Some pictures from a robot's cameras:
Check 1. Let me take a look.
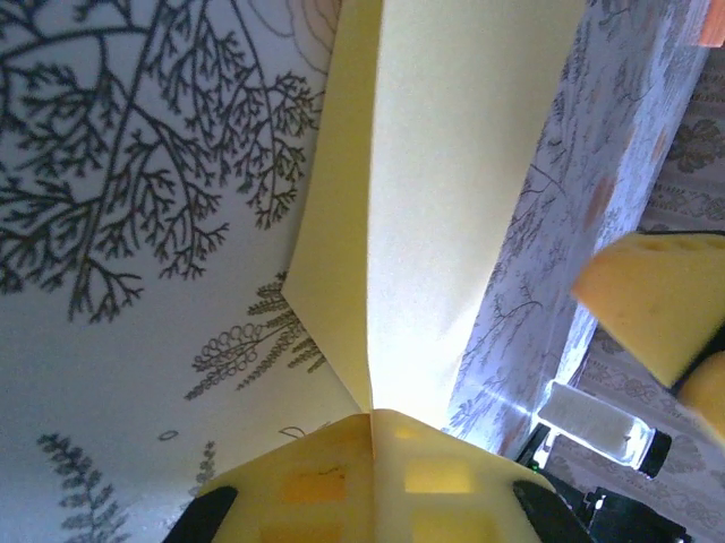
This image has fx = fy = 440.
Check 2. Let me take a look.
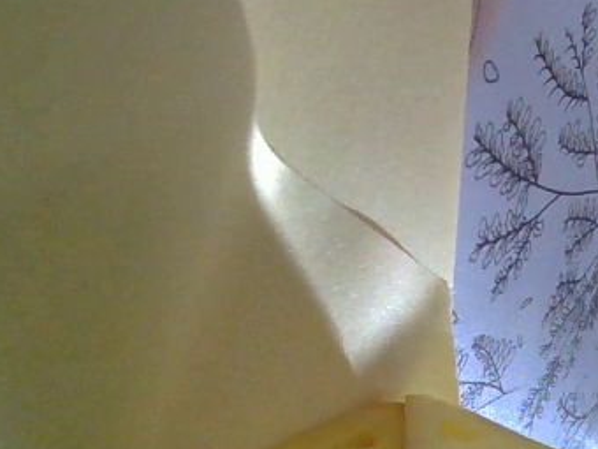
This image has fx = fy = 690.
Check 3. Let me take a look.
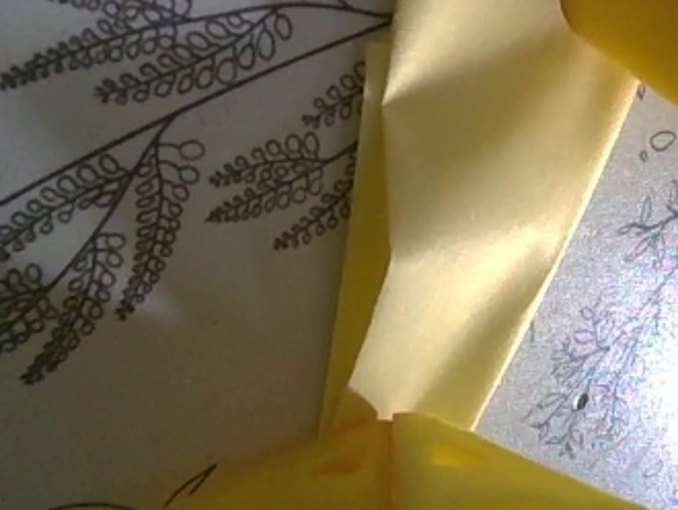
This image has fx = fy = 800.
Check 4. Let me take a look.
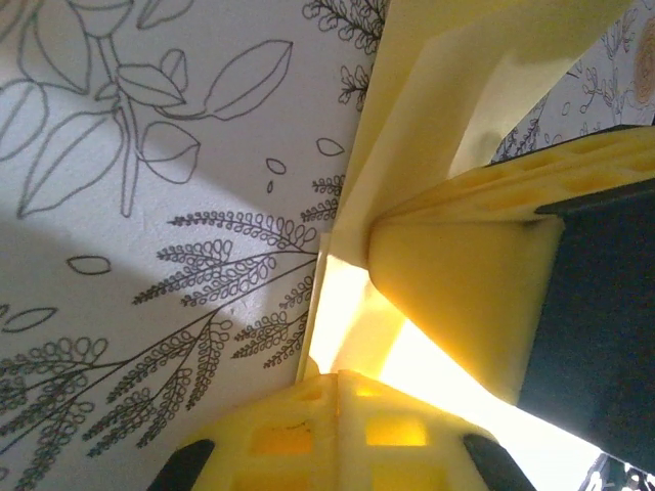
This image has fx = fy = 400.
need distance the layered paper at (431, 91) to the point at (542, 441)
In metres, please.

~0.192 m.

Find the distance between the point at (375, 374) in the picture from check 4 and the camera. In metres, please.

~0.105 m.

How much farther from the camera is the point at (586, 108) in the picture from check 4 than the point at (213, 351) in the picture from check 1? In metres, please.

0.086 m.

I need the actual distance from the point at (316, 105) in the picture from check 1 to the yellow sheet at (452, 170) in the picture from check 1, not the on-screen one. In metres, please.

~0.050 m.

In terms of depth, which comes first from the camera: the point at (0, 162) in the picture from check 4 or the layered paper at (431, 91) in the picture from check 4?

The point at (0, 162) in the picture from check 4.

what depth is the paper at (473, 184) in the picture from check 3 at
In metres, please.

~0.091 m.

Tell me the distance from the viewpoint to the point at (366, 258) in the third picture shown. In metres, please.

~0.087 m.

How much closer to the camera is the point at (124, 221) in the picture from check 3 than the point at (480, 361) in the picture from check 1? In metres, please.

0.128 m.

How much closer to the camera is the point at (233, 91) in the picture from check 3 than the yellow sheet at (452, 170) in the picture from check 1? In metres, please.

0.036 m.

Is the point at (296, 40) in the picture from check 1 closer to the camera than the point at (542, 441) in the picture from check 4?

Yes.

